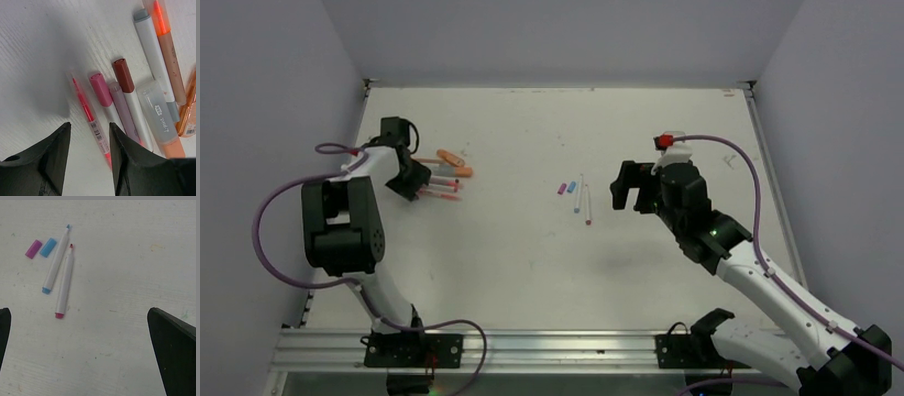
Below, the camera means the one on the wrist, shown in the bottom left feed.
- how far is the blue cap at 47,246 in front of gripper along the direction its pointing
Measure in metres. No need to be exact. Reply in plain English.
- The blue cap at 47,246 lies ahead of the gripper tips, along the gripper axis, by 0.19 m.
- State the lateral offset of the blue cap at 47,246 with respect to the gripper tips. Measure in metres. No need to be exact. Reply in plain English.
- Centering the tool tip on the blue cap at 47,246 calls for a sideways translation of 0.05 m left.
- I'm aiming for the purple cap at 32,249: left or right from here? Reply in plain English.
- To grasp the purple cap at 32,249, the jaws have to slide left.
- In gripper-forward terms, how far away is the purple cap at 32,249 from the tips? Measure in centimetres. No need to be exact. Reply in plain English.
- In the gripper's forward direction, the gap from the tips to the purple cap at 32,249 measures 19 cm.
